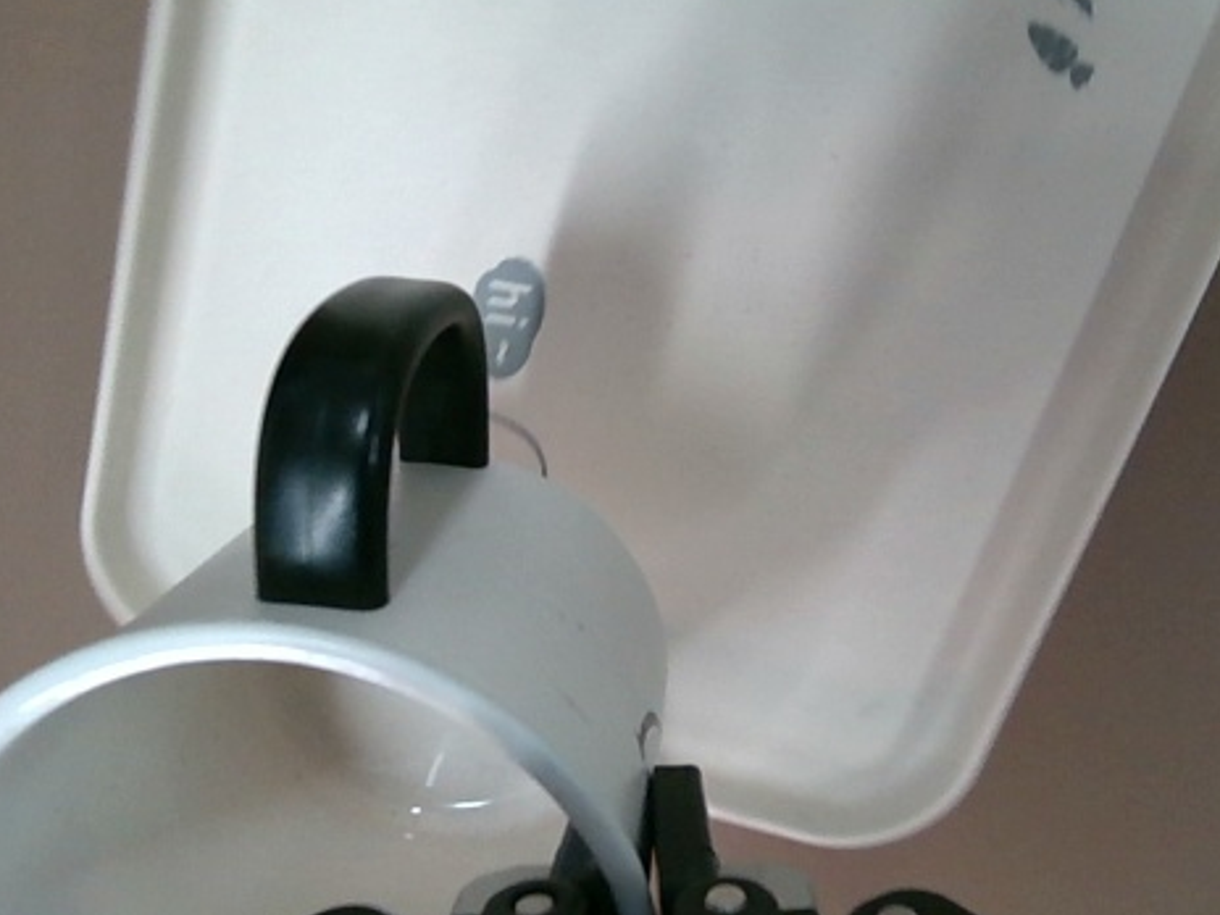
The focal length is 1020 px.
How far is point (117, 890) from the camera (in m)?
0.147
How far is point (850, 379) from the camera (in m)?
0.237
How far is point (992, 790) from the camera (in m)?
0.269
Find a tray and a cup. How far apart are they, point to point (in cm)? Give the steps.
Tray: at (913, 324), depth ≈ 23.3 cm
Cup: at (429, 637), depth ≈ 11.8 cm
Gap in the image plane ≈ 9.3 cm
Depth gap = 23.3 − 11.8 = 11.5 cm
Straight-line distance = √(gap in the image plane² + depth gap²) = √(9.3² + 11.5²) = 14.8 cm
